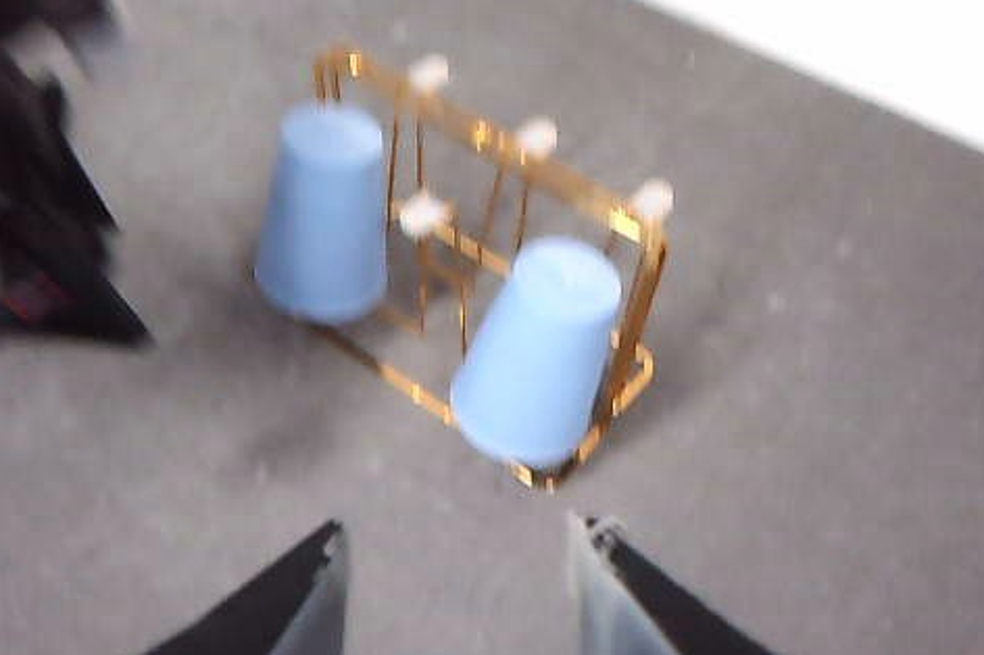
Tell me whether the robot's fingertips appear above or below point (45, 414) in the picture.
below
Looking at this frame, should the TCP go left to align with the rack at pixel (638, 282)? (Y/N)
N
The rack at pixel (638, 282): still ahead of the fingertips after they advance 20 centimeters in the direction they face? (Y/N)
Y
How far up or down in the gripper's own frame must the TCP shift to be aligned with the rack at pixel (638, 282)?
down 7.1 centimeters
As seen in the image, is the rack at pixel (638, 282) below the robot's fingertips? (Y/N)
N
